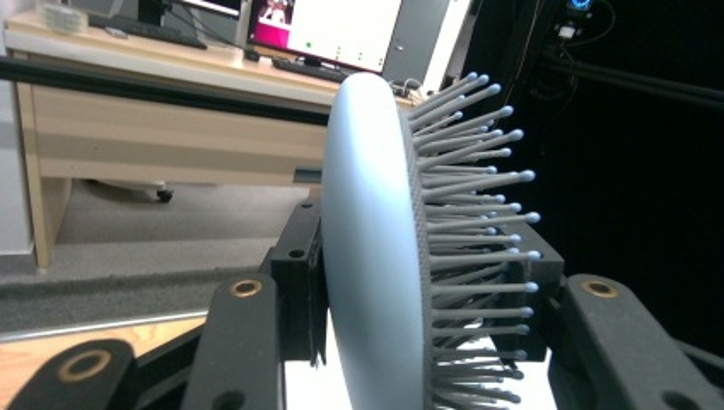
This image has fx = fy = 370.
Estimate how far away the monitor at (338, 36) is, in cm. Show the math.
Real span ≈ 62.1 cm
Edge pixels: (248, 36), (391, 36)
Span in the image = 391 - 248 = 143 px
Distance from the camera = focal length · real span / span in the image = 370 · 62.1 / 143 = 160.7 cm
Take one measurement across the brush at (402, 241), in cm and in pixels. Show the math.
Real span ≈ 4.4 cm
Edge pixels: (323, 241), (518, 241)
Span in the image = 518 - 323 = 195 px
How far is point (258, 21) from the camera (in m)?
1.449
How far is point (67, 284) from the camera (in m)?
1.162
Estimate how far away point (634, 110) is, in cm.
107.5
